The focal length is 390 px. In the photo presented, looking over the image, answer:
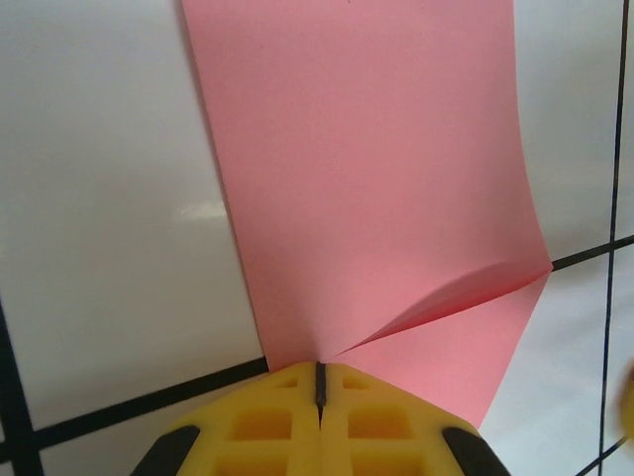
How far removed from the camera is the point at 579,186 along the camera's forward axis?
14.4 centimetres

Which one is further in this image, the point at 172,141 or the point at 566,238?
the point at 566,238

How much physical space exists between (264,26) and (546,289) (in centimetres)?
12.9

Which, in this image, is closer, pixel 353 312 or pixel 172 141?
pixel 172 141

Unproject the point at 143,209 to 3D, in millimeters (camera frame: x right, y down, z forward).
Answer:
(-32, -6, 73)

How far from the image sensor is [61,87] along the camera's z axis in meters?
0.064

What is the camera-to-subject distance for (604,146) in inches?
5.89

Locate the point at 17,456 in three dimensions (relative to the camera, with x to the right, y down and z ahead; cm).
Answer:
(-5.2, 3.8, 6.8)

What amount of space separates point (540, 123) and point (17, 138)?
0.462 feet

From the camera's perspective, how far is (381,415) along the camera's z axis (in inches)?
2.79

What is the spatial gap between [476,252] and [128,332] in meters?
0.098

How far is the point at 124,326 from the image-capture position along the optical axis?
0.074 m

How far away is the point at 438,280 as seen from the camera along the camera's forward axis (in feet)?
0.372

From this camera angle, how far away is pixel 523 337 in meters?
0.138

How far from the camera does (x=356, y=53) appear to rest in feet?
0.298

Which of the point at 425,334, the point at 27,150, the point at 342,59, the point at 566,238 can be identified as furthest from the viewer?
the point at 566,238

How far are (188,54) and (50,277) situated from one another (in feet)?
0.155

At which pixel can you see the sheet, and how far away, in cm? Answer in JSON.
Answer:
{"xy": [367, 178], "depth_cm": 9.7}
